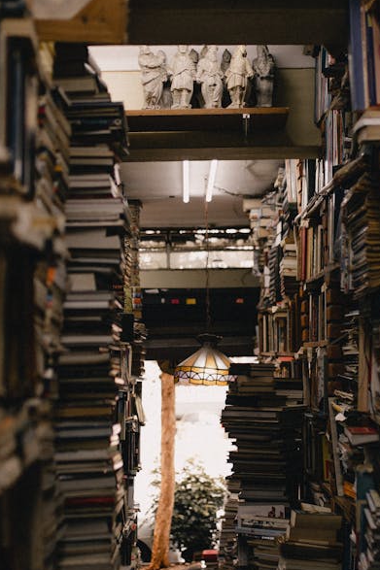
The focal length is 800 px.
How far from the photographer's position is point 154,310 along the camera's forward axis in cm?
1038

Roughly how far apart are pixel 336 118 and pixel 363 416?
165cm

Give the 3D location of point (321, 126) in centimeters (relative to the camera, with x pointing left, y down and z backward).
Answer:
(-79, -95, -482)

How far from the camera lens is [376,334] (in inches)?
118

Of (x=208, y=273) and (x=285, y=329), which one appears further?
(x=208, y=273)

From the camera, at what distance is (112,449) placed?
2691 mm

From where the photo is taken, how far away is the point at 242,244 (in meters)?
9.97

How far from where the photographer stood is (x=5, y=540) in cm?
169

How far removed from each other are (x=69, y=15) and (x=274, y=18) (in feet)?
4.58

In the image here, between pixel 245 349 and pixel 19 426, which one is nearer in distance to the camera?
pixel 19 426

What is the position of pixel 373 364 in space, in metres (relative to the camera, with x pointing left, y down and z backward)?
(-0.70, 0.30, -3.01)

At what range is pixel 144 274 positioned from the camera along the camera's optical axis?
9859 mm

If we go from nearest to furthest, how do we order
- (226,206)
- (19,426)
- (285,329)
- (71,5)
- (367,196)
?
(19,426) → (71,5) → (367,196) → (285,329) → (226,206)

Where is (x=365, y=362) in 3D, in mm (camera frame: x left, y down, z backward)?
(-702, 310, -3177)

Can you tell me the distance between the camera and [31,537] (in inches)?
79.2

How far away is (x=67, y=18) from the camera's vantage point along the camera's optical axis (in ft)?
7.50

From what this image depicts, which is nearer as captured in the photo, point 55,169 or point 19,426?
point 19,426

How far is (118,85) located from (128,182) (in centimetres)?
178

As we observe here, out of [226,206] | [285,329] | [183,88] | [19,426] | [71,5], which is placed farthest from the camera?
[226,206]

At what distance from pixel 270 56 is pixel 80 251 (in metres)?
2.69

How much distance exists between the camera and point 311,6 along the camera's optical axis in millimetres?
3321

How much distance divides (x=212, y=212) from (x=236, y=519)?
4.59m

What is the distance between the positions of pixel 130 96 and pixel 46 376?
327 cm
